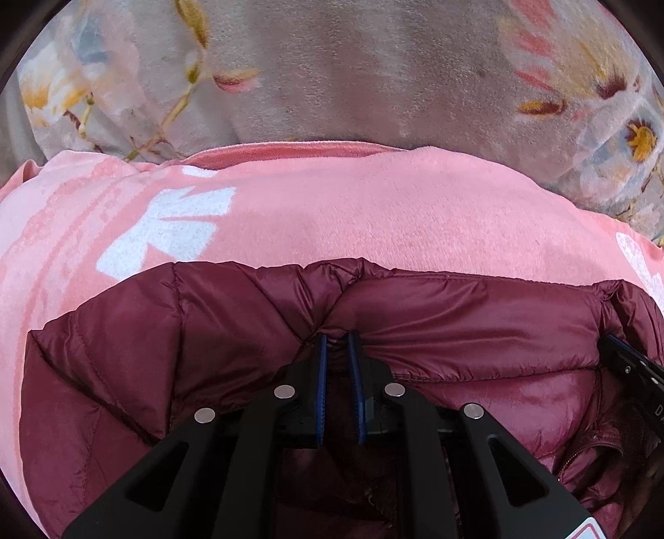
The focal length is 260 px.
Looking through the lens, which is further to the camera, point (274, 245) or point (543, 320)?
point (274, 245)

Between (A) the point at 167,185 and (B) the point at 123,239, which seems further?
(A) the point at 167,185

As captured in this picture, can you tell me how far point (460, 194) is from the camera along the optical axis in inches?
6.22

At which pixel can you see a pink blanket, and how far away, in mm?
[332,207], 160 mm

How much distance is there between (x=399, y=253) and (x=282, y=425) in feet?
0.342

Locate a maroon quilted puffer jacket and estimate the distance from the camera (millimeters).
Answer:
[477, 328], 100 millimeters

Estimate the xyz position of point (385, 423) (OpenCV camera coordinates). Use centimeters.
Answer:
(1.5, 4.3, 6.7)

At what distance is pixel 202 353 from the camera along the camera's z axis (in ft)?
0.320

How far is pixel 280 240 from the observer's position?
0.477ft

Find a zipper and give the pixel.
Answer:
[580, 451]

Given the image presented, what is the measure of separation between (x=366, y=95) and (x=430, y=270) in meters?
0.140

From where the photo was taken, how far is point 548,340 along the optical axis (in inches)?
3.66

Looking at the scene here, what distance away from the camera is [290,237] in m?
0.147

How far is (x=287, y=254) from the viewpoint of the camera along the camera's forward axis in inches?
5.51

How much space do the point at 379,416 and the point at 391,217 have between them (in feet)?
0.378

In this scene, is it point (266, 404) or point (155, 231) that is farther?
point (155, 231)

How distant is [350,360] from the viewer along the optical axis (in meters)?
0.093

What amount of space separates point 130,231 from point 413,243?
19.6 centimetres

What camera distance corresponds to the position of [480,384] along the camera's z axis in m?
0.092

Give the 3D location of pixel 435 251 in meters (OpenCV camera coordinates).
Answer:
(0.057, -0.015, 0.134)
